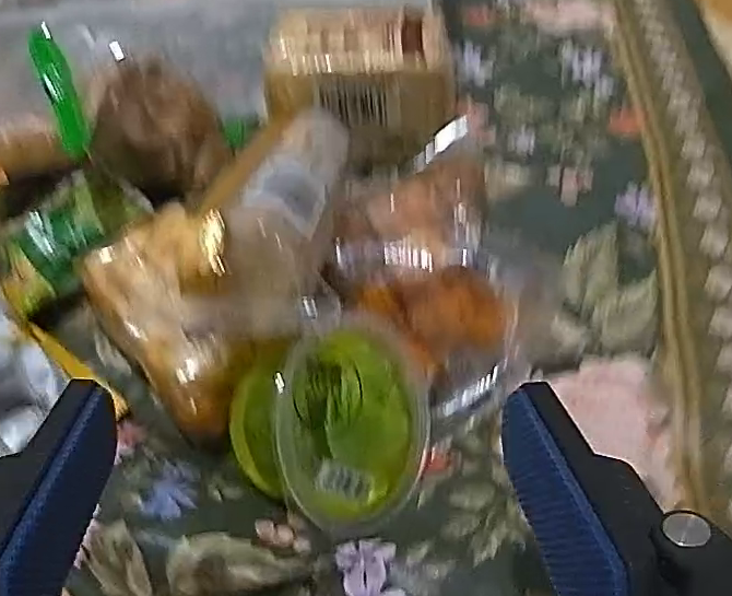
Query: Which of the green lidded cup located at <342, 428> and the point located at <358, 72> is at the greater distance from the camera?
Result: the point located at <358, 72>
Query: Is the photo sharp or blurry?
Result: Blurry
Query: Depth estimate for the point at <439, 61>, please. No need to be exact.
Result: 10 inches
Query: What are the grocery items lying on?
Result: A floral-patterned carpet or cloth
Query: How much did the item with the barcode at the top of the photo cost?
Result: The photo doesn't show what it cost, so I can't tell.
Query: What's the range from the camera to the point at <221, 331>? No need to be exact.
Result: 7 inches
